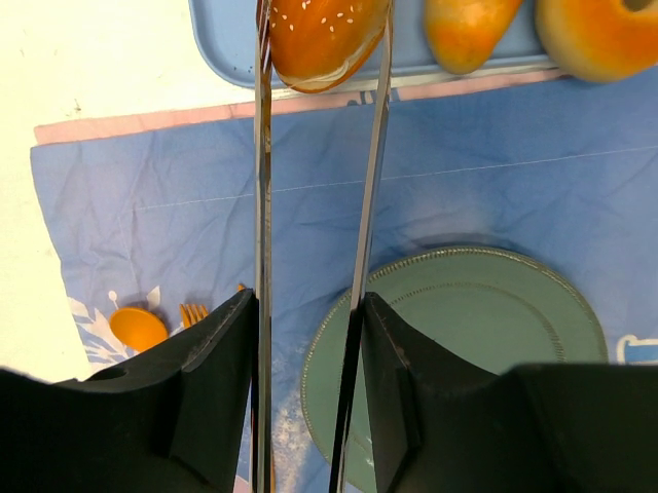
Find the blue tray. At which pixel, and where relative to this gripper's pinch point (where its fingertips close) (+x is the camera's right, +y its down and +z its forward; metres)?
[221, 41], offset (-0.058, -0.146, 0.093)

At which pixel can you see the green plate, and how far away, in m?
(482,329), 0.289 m

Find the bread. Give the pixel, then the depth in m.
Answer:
(325, 36), 0.167 m

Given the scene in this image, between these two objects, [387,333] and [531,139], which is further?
[531,139]

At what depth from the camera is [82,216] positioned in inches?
10.78

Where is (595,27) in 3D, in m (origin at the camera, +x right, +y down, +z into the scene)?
(0.135, -0.113, 0.198)

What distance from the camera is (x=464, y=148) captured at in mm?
258

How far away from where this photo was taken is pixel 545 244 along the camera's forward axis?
0.901 ft

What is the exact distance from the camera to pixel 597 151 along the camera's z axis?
257mm

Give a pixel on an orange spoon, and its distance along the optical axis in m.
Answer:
(138,329), 0.288 m

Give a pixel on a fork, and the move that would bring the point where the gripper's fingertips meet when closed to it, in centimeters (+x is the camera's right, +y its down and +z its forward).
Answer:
(190,311), offset (-9.1, 2.6, 14.0)

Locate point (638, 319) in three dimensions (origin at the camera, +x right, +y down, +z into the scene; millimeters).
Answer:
(230, 49, 290)

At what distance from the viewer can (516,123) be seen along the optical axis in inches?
9.97

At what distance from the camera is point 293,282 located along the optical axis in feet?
0.94

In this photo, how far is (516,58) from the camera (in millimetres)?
234

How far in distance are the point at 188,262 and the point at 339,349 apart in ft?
0.41

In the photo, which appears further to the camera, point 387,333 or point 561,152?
point 561,152

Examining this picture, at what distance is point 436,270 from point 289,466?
0.21m

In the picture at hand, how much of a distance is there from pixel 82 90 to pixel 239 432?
0.24 metres

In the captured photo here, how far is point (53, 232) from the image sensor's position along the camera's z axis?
0.28m

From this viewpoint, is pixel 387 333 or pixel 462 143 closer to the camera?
pixel 387 333

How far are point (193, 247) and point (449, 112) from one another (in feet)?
0.63
